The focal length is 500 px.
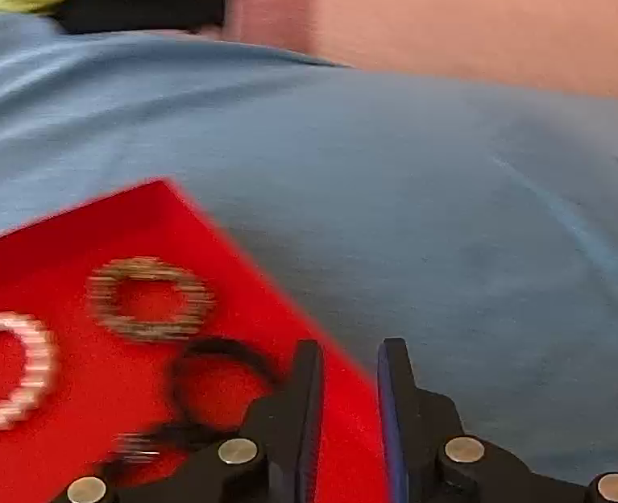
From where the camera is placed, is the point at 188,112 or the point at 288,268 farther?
the point at 188,112

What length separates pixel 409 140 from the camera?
0.41 metres

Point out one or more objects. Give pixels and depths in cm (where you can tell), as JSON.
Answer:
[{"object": "blue cloth", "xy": [357, 172], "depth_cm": 36.6}, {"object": "dark beaded bracelet", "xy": [151, 298]}, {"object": "black bracelet", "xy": [216, 381]}]

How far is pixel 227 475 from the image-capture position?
7.3 cm

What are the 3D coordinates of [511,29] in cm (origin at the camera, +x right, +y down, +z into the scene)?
(25.2, -28.0, 54.1)

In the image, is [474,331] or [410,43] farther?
[410,43]

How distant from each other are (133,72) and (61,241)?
0.875 ft

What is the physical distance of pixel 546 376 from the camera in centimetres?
23.2

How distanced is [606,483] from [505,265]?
248mm

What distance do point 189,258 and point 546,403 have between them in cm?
20.9

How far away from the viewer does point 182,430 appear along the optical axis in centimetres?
19.0

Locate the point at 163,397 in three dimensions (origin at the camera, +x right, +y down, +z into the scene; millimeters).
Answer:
(-66, 66, 210)

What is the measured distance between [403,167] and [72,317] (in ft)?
0.86

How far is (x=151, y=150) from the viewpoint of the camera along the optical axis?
0.37 meters

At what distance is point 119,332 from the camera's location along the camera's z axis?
0.23 metres

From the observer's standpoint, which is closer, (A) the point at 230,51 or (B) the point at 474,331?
(B) the point at 474,331

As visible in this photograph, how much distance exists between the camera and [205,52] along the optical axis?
49.9 centimetres

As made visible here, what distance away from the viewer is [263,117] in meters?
0.43
